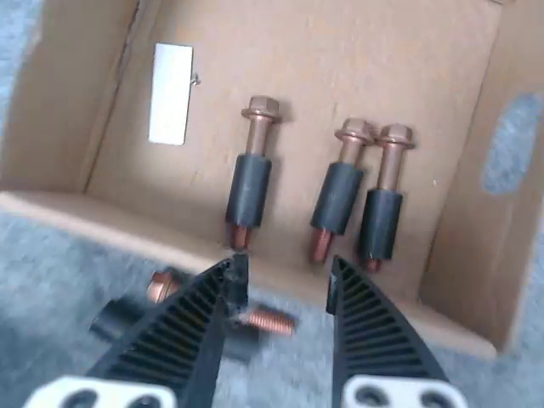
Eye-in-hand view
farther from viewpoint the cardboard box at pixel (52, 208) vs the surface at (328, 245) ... The surface at (328, 245)
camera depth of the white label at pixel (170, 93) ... 19.6 cm
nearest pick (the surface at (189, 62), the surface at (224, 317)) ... The surface at (224, 317)
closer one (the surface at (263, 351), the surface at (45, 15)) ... The surface at (45, 15)
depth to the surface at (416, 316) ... 15.3 cm
